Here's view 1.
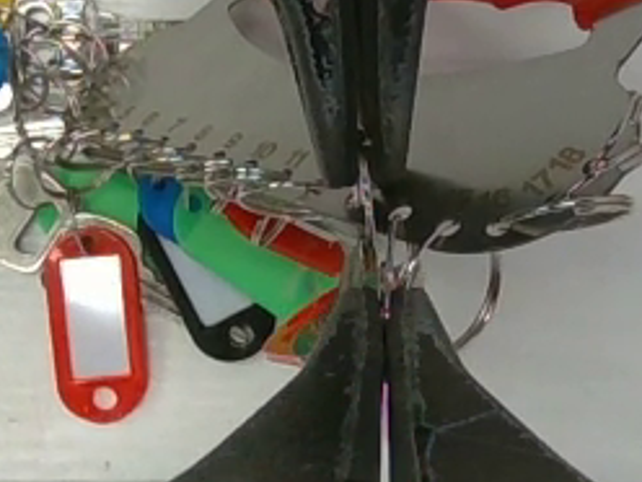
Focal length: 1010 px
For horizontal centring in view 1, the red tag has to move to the right.
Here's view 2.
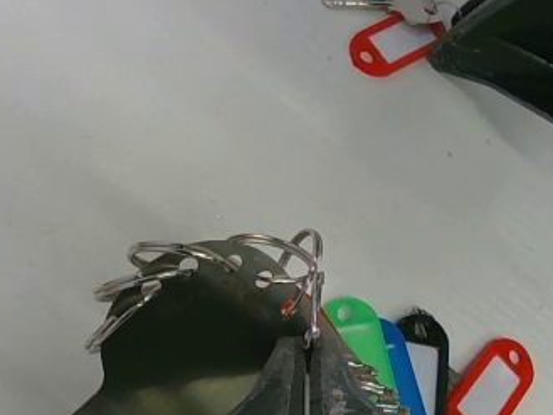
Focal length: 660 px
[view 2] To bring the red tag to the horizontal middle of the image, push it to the left.
